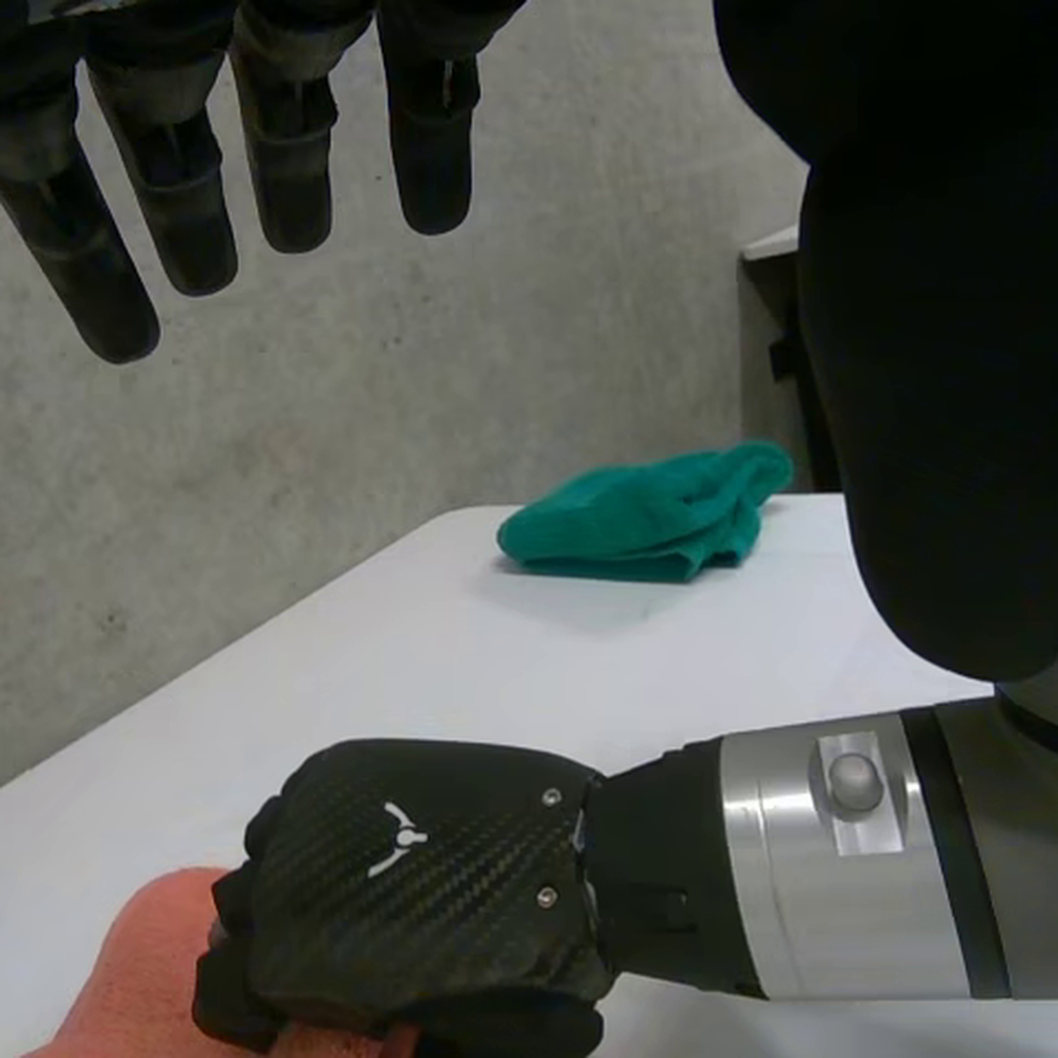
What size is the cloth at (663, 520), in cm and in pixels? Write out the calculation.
Physical size ≈ 21.9 cm
Opposite edges: (502, 549), (760, 504)
Size in pixels = √((760 - 502)² + (549 - 504)²) = 262 px
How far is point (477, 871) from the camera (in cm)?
22.8
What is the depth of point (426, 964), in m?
0.218
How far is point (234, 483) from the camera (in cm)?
83.0
